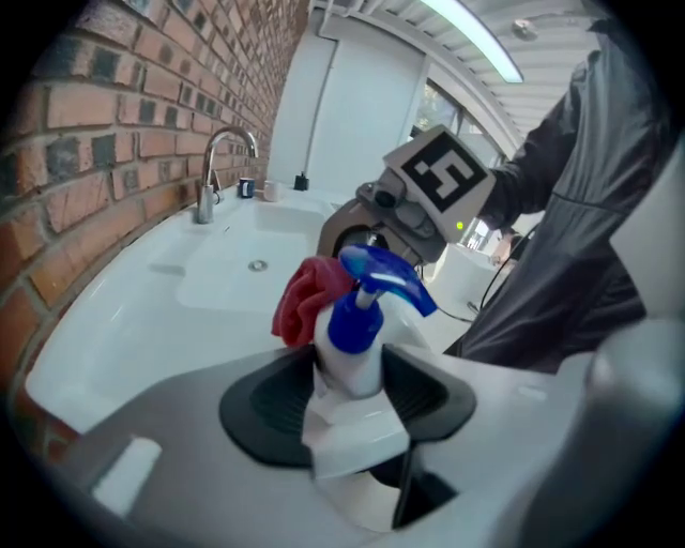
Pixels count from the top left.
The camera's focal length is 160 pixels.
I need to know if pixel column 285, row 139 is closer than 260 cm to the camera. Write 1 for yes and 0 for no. 1
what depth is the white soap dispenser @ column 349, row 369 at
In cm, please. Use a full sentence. Relative to the camera, the white soap dispenser @ column 349, row 369 sits at a depth of 8.2 cm.
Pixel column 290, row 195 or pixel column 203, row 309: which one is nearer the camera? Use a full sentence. Out of pixel column 290, row 195 and pixel column 203, row 309, closest to the camera is pixel column 203, row 309.
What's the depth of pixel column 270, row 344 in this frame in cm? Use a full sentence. Seen from the camera, pixel column 270, row 344 lies at a depth of 19.6 cm.
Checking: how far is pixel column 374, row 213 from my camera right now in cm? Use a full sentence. The distance between the lens and pixel column 374, row 213 is 14.6 cm.
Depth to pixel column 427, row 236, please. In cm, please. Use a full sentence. The camera sees pixel column 427, row 236 at a depth of 13.2 cm.
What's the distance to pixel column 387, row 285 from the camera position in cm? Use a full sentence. From the lens, pixel column 387, row 285 is about 6.0 cm away.
